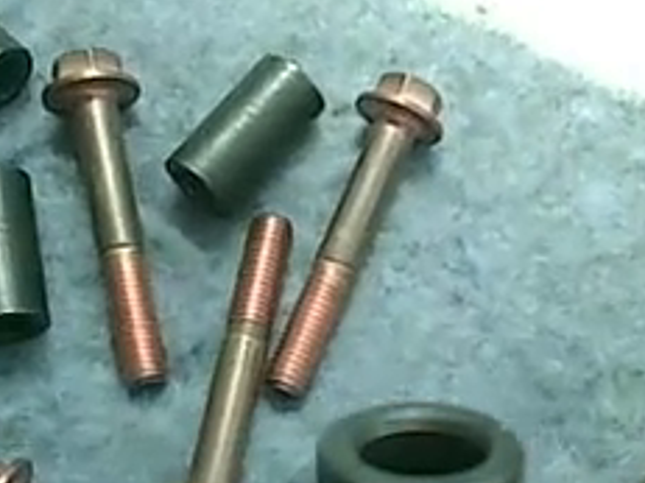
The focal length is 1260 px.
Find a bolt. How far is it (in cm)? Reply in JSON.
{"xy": [403, 110], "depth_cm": 27.4}
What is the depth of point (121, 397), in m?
0.263
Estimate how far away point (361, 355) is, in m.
0.271
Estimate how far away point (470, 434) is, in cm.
11.9
